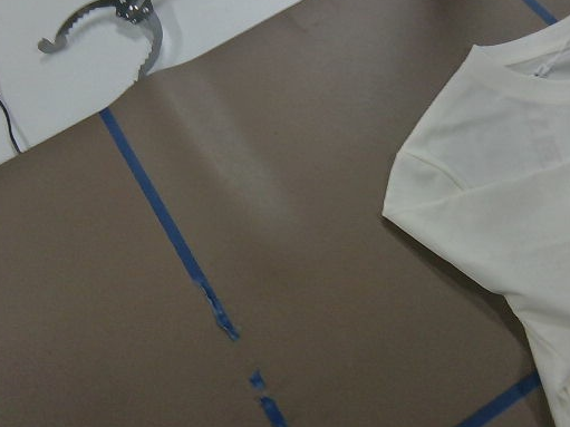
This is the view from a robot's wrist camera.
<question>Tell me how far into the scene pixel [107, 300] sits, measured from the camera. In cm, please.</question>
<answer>42.6 cm</answer>
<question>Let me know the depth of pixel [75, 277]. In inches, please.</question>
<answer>17.2 in</answer>
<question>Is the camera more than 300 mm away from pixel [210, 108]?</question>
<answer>Yes</answer>
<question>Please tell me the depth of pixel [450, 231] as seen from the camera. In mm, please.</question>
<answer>413 mm</answer>
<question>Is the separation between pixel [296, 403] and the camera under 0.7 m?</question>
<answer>Yes</answer>
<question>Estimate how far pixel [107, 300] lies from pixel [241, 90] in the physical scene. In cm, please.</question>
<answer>21.8 cm</answer>
